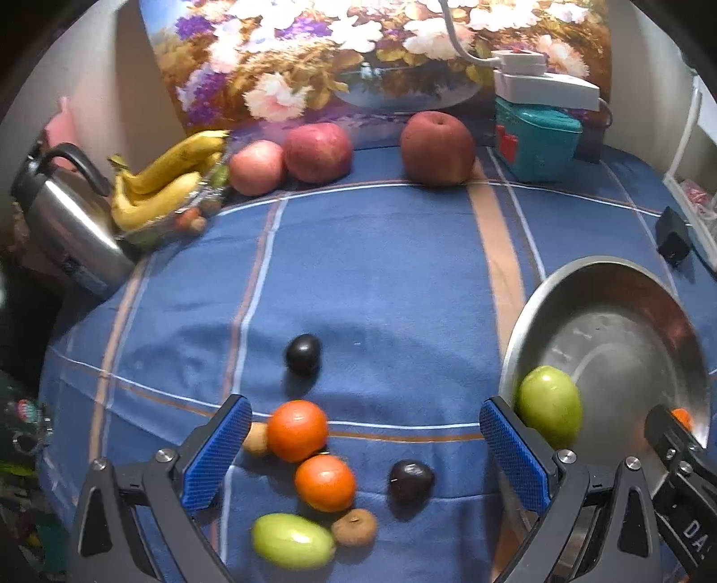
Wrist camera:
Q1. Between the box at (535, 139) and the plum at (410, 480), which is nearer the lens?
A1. The plum

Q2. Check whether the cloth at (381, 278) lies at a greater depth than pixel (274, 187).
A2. No

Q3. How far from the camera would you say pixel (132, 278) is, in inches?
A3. 11.1 in

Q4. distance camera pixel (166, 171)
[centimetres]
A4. 23.5 cm

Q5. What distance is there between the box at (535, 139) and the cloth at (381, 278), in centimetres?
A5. 20.3 cm

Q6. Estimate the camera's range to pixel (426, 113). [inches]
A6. 7.9 in

